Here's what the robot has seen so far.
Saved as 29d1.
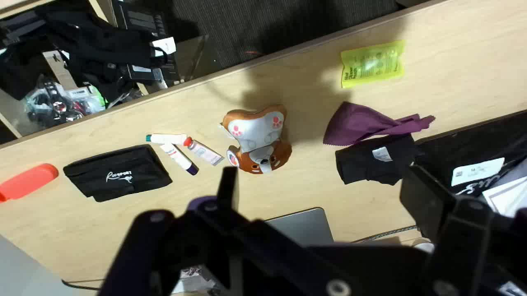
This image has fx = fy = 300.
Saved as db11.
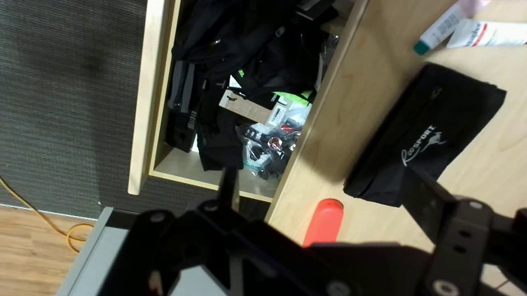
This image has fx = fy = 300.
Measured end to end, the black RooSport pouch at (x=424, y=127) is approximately 0.16 metres.
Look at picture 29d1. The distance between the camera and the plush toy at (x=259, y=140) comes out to 0.49 metres.
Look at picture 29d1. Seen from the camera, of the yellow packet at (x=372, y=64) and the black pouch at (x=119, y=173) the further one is the black pouch.
